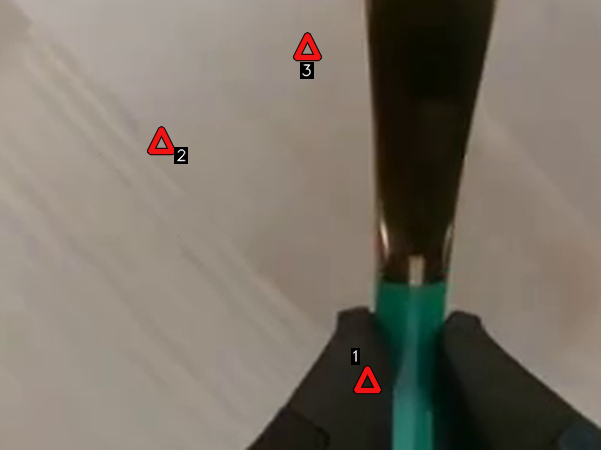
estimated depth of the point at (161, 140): 13.4 centimeters
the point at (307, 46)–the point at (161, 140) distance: 3.0 centimeters
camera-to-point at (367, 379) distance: 8.2 centimeters
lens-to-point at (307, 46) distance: 13.0 centimeters
